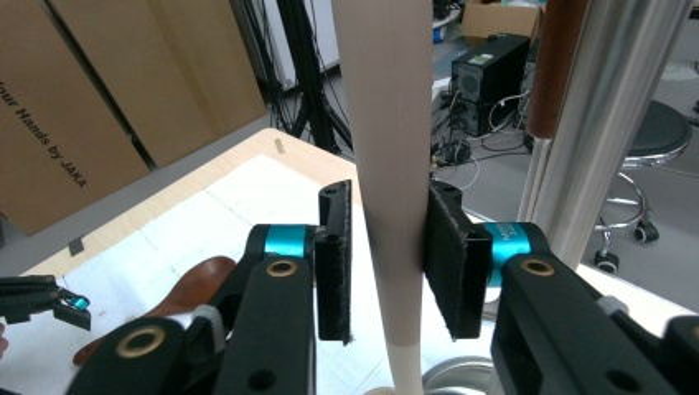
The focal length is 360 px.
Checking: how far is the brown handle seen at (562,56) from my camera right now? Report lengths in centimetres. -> 12.2 cm.
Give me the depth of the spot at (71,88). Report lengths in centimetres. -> 162.4 cm.
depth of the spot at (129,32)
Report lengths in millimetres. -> 1673 mm.
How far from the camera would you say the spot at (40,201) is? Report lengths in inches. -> 66.7 in.
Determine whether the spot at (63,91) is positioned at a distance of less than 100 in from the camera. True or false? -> True.
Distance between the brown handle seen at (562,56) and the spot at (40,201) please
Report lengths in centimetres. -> 220.8 cm.
